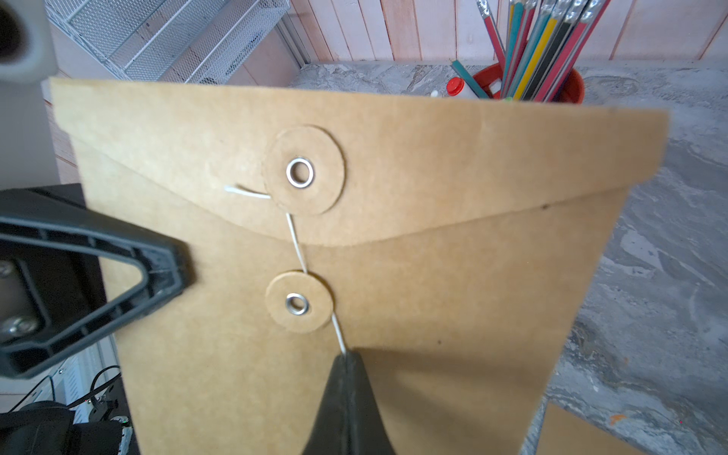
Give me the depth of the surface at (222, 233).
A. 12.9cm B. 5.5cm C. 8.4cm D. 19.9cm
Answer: C
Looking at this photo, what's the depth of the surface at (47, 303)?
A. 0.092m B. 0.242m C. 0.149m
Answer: A
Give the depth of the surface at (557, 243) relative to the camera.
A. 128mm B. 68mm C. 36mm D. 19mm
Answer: B
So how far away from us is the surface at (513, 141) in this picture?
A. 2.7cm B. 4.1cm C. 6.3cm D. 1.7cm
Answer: C
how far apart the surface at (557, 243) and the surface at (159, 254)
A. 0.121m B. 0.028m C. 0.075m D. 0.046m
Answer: A
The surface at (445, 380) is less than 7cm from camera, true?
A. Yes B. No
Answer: B
